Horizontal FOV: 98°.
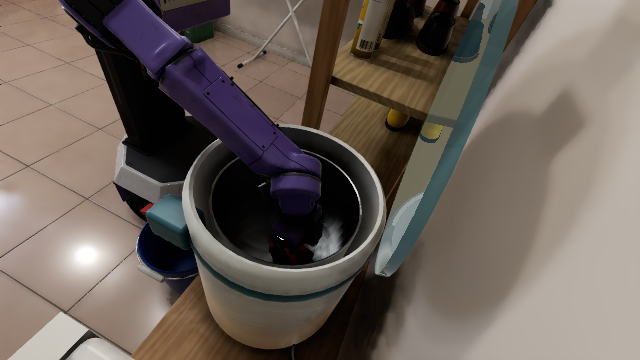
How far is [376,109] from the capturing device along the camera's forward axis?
1210mm

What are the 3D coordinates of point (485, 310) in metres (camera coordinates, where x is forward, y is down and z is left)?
(0.211, 0.099, -0.125)

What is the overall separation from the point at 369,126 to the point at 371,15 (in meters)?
0.525

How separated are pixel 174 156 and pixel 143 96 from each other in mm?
241

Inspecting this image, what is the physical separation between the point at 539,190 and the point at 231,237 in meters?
0.572

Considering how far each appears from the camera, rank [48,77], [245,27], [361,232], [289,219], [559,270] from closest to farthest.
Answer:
[559,270] < [289,219] < [361,232] < [48,77] < [245,27]

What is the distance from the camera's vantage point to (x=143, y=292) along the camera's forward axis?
3.163 feet

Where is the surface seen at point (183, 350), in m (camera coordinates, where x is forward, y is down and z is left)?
(0.580, 0.355, 0.284)

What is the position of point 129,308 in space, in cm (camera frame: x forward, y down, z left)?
(92.4, 42.6, 63.2)

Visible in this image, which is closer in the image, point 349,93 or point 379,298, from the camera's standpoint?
point 379,298

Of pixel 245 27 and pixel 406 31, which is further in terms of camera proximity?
pixel 245 27

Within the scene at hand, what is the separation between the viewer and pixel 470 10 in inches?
47.12

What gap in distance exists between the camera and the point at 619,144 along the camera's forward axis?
16.0 cm

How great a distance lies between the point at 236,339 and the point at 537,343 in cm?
58.0

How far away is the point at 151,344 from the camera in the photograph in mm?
576

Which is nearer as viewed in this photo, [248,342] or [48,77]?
[248,342]

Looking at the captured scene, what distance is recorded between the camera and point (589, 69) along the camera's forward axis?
0.724 feet

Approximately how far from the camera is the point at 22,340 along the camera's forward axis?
816 mm

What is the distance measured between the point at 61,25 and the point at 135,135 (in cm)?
189.9

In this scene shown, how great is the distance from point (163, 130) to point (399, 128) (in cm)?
92.5

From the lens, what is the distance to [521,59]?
1.257ft

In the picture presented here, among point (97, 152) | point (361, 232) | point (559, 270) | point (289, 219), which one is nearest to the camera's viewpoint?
point (559, 270)

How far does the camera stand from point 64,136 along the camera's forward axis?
4.468 feet
